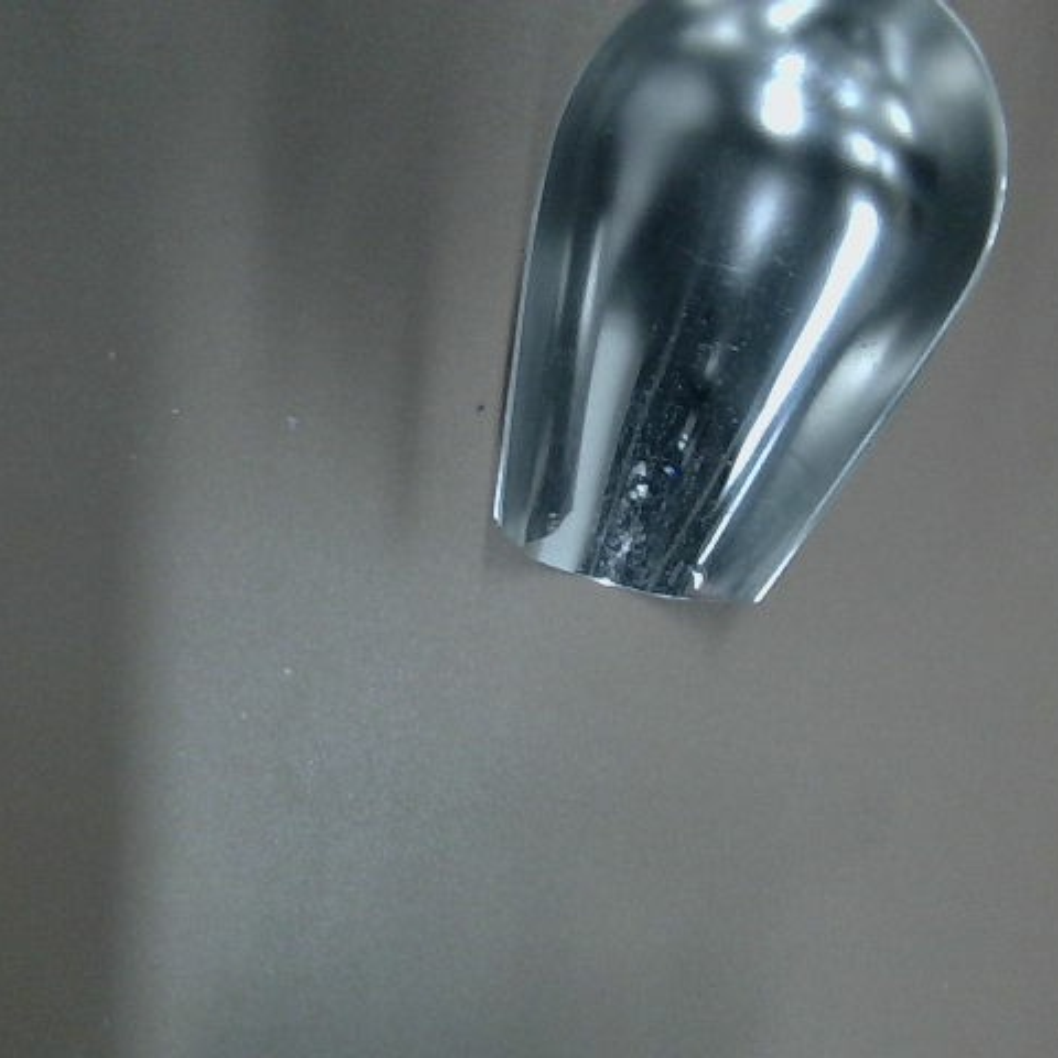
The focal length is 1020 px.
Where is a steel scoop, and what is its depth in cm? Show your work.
Pixel: (772, 197)
Edge pixels: (534, 232), (940, 334)
Span in pixels = √((940 − 534)² + (334 − 232)²) = 419 px
Actual span ≈ 9.3 cm
Depth = focal length × actual span ÷ span in pixels = 1020 × 9.3 ÷ 419 = 22.6 cm
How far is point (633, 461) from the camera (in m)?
0.247
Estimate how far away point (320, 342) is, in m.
0.245
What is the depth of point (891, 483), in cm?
27.3
